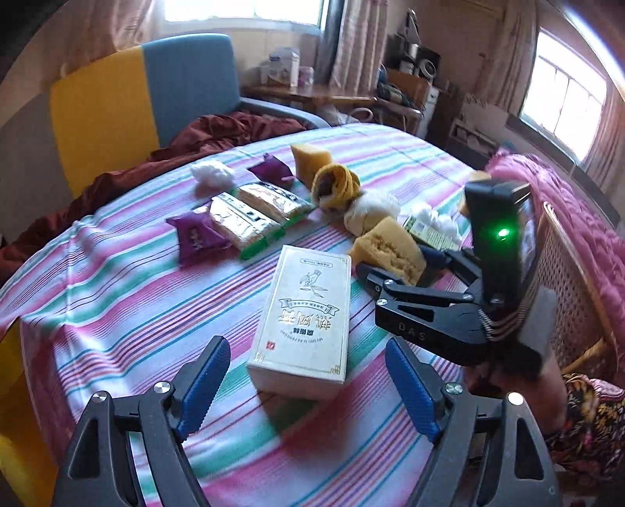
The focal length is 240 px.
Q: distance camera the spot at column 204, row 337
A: The camera sees the spot at column 204, row 337 at a depth of 17.4 centimeters.
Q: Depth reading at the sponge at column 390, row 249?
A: From where the picture was taken, the sponge at column 390, row 249 is about 21.3 centimeters away.
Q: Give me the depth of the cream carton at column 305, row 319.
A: The scene depth at the cream carton at column 305, row 319 is 13.6 centimeters.
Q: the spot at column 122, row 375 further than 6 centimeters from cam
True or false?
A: True
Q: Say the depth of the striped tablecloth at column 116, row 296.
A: In camera coordinates, the striped tablecloth at column 116, row 296 has a depth of 18.6 centimeters.
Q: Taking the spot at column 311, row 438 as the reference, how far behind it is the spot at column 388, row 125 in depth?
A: From the viewpoint, the spot at column 388, row 125 is farther than the spot at column 311, row 438 by approximately 153.8 centimeters.
